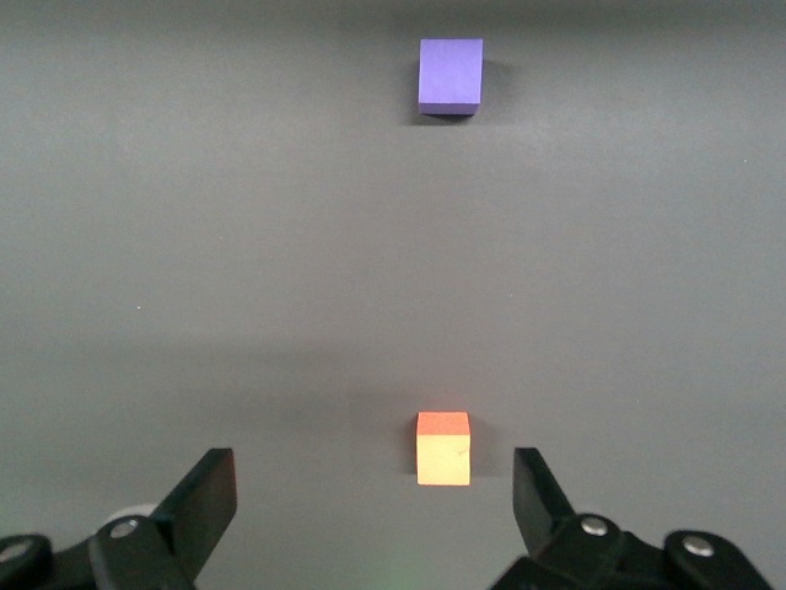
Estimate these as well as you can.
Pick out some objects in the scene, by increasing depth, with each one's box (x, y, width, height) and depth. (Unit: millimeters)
purple cube: [419, 39, 64, 77], 469 mm
orange cube: [416, 412, 54, 74], 543 mm

